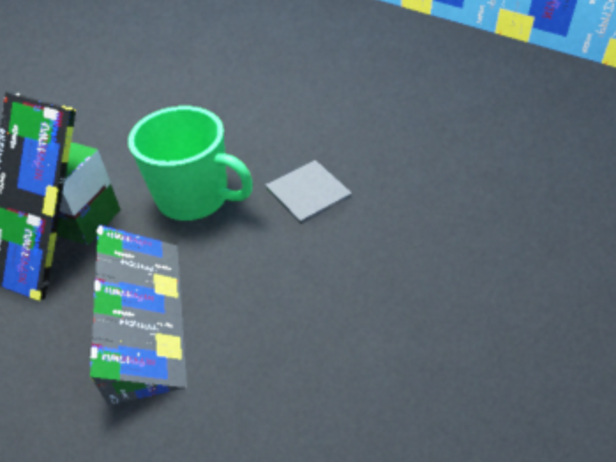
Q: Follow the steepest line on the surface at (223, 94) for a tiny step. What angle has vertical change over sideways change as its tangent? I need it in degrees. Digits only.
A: 0
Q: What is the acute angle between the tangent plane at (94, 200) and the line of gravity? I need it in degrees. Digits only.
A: 0
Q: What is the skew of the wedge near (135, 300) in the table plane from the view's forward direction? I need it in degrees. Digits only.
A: 9
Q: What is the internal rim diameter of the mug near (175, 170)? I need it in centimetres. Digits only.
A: 7.8
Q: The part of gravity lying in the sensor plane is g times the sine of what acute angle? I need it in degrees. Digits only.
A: 42
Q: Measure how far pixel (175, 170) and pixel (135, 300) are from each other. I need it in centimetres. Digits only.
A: 12.0
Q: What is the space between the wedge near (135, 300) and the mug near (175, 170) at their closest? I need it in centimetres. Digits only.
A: 3.3
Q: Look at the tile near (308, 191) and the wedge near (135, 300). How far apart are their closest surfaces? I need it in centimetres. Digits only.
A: 10.9
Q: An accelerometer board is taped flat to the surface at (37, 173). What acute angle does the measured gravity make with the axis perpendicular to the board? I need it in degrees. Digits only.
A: 51
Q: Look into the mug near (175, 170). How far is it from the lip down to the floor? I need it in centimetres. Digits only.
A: 7.6
